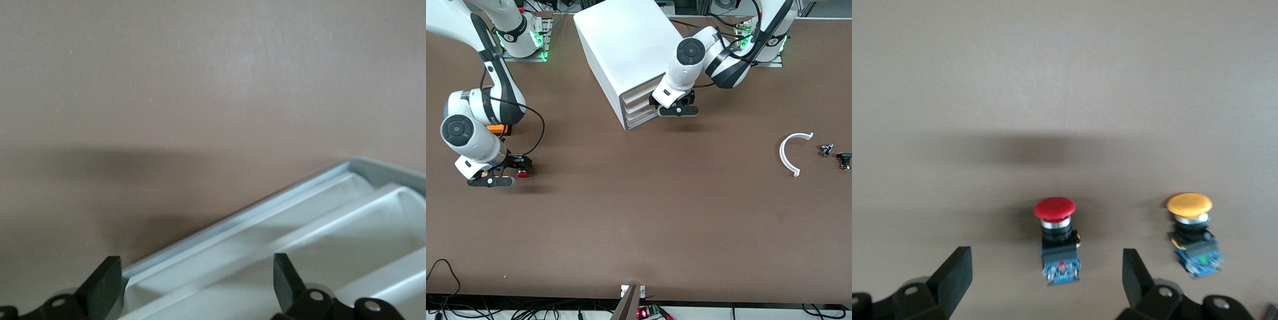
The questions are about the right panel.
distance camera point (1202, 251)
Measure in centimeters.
25.3 centimeters

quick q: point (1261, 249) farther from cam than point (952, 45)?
yes

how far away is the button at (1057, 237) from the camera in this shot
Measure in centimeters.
23.9 centimeters

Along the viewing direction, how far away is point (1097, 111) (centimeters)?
24.7 centimeters

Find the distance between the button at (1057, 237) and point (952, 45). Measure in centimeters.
19.6 centimeters

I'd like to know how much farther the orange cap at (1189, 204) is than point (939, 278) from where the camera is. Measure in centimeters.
13.4 centimeters

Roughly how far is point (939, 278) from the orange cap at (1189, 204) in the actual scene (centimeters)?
22.3 centimeters

